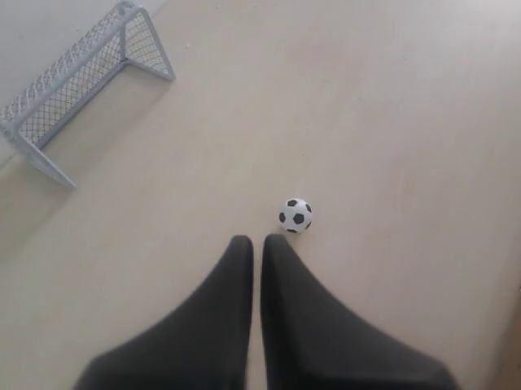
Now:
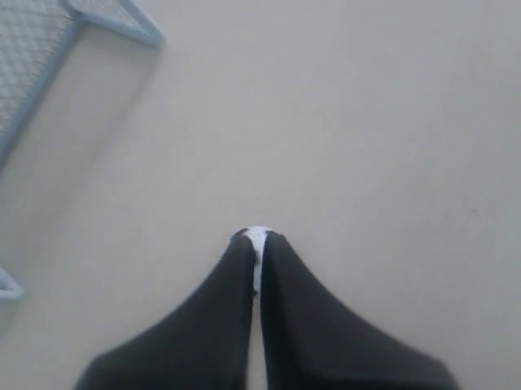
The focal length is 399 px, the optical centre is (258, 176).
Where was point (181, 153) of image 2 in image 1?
[180, 132]
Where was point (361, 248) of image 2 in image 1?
[263, 173]
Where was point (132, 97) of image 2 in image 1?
[153, 104]
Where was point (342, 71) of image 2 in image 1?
[262, 103]
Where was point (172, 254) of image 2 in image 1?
[172, 176]
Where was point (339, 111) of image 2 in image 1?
[260, 119]
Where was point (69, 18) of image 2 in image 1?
[119, 60]
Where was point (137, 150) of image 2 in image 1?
[155, 129]
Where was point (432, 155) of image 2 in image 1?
[295, 139]
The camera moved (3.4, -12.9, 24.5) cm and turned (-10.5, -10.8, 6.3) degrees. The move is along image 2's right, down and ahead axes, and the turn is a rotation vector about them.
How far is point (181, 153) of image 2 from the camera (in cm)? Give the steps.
In image 1: (180, 132)
Lens distortion: small
Corrected for the turn = (180, 132) rotated by (10.5, 10.8, -6.3) degrees = (246, 62)
Disparity in y = 62 − 153 = -91 px
Pixels from centre = 62 − 176 = -114 px
Depth = (focal length × move down − pixels from centre × move ahead) / disparity = (399 × (-12.9) − (-114) × 24.5) / (-91) = (-5147.1 − (-2793)) / (-91) = -2354.1 / (-91) = 25.9 cm
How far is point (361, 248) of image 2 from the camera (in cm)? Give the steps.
In image 1: (263, 173)
Lens distortion: small
Corrected for the turn = (263, 173) rotated by (10.5, 10.8, -6.3) degrees = (336, 93)
Disparity in y = 93 − 248 = -155 px
Pixels from centre = 93 − 176 = -83 px
Depth = (focal length × move down − pixels from centre × move ahead) / disparity = (399 × (-12.9) − (-83) × 24.5) / (-155) = (-5147.1 − (-2033.5)) / (-155) = -3113.6 / (-155) = 20.1 cm
